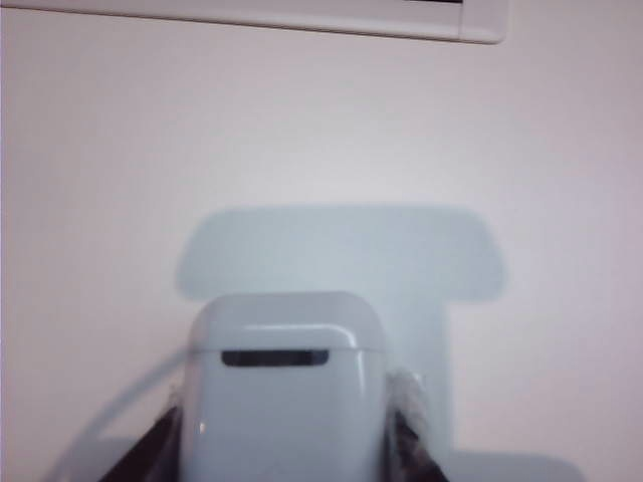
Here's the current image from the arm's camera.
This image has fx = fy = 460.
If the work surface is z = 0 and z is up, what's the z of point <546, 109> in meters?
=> 0.000 m.
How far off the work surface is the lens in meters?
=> 0.115 m.
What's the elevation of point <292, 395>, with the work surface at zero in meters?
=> 0.020 m.
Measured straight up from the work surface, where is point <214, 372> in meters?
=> 0.021 m.
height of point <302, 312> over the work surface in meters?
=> 0.018 m.
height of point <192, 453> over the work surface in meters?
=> 0.021 m.
